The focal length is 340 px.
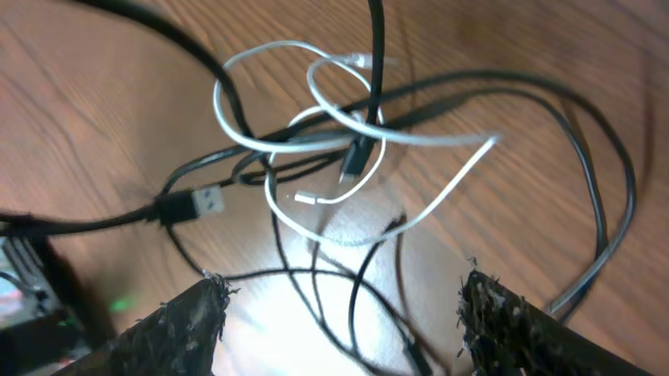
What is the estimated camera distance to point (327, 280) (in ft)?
1.07

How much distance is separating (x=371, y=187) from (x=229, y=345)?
0.24 meters

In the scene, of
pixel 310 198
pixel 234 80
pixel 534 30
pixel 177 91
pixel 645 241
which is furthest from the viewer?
pixel 177 91

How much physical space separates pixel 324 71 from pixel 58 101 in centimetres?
43.9

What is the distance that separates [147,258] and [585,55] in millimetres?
490

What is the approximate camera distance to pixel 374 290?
30.7 cm

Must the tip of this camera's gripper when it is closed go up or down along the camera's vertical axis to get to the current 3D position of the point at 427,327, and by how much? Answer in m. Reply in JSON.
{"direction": "down", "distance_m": 0.085}

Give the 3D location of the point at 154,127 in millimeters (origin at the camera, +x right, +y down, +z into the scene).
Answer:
(-221, -73, 421)

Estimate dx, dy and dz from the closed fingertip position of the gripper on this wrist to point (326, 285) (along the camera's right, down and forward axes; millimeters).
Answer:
(-4, 60, 231)

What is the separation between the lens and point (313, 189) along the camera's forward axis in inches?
13.08

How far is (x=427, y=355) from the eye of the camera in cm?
28.8

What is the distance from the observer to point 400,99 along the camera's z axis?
0.30 m

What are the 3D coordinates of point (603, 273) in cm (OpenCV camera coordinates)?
(19.5, 6.2, 24.0)

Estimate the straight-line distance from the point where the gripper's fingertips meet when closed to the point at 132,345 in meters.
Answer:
0.05

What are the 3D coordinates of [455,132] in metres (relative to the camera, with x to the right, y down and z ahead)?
(0.103, -0.045, 0.281)

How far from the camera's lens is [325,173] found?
327 millimetres

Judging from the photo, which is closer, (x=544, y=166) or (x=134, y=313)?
(x=544, y=166)

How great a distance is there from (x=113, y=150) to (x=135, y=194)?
0.240 feet

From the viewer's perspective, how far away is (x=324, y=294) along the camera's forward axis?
0.33 m

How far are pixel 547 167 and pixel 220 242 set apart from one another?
0.32 meters

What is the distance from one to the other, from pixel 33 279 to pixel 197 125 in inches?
13.41

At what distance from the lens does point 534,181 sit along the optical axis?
258mm

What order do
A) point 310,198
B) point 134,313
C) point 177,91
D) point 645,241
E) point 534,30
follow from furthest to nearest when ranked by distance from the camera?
point 134,313
point 177,91
point 310,198
point 534,30
point 645,241

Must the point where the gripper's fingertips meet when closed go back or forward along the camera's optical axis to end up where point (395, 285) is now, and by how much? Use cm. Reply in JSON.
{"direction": "forward", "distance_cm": 20.4}

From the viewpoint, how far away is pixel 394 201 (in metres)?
0.30

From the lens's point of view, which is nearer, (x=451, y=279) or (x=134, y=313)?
(x=451, y=279)
